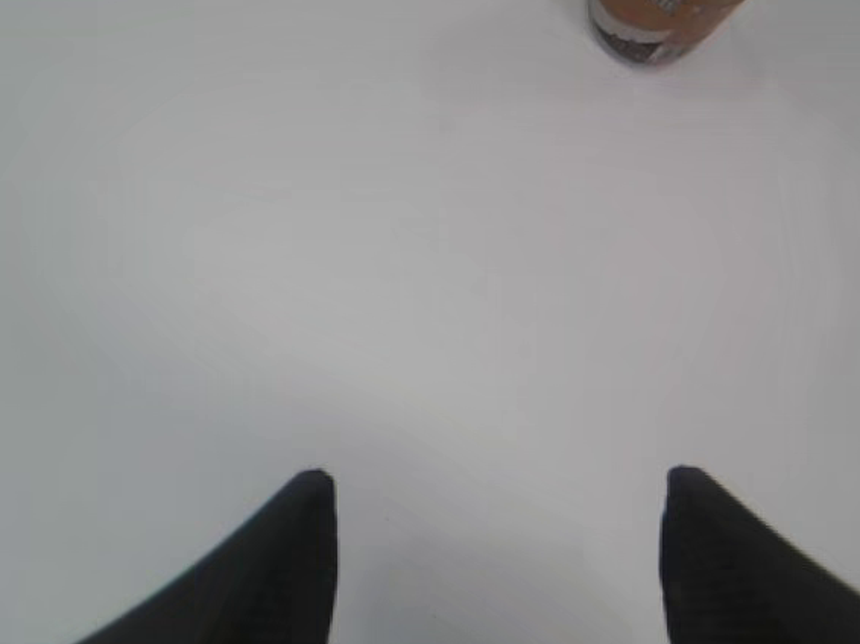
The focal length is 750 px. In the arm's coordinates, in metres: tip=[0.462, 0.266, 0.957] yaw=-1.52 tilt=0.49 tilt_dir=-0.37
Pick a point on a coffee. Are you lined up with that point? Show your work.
Coffee: at (661, 23)
Where the gripper would land: (396, 441)
Error right in the image: about 0.097 m
Error up in the image: about 0.164 m
Image right, in the arm's axes = (cos(yaw), sin(yaw)) = (cos(-1.52), sin(-1.52)) = (0.051, -0.999)
Image up, in the arm's axes = (-sin(yaw), cos(yaw)) = (0.999, 0.051)
Move = error right * image right + error up * image up = 0.097 * (0.051, -0.999) + 0.164 * (0.999, 0.051) = (0.169, -0.089) m
New position = tip + move = (0.462, 0.266) + (0.169, -0.089) = (0.631, 0.177) m
Length of the move = sqrt(0.169^2 + (-0.089)^2) = 0.191 m
Lined up (within 0.02 m)? 0.191 >= 0.02, so no
